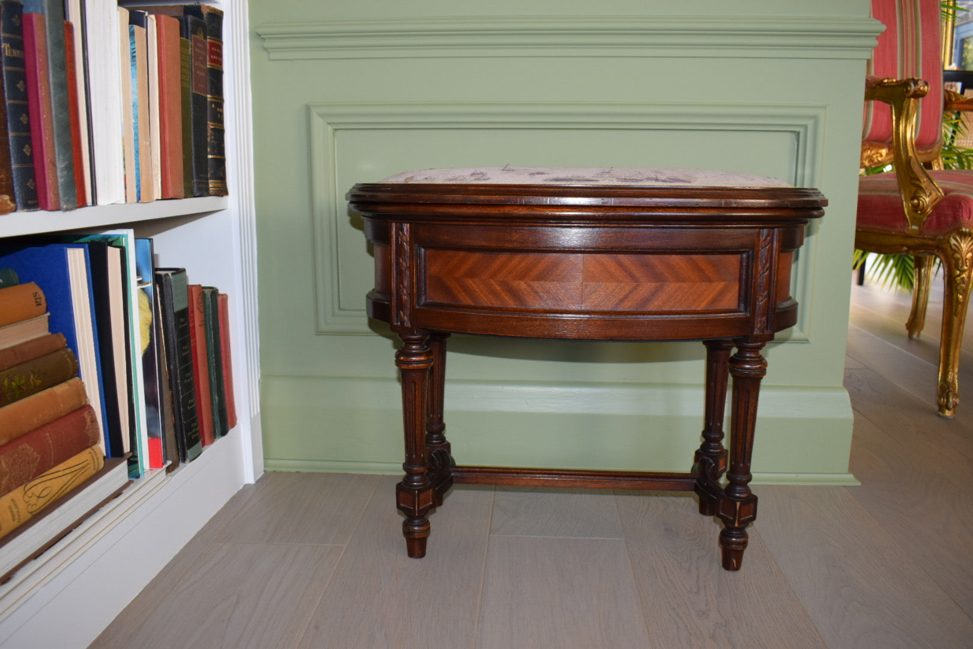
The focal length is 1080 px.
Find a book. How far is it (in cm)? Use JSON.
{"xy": [131, 342], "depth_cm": 139.8}
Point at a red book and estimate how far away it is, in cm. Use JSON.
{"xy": [40, 110], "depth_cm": 122.1}
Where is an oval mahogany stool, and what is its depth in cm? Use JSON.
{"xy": [585, 295], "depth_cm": 128.8}
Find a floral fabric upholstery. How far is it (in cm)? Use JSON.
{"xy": [588, 177], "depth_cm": 128.1}
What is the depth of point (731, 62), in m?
1.676
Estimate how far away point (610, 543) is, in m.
1.541
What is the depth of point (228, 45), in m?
1.631
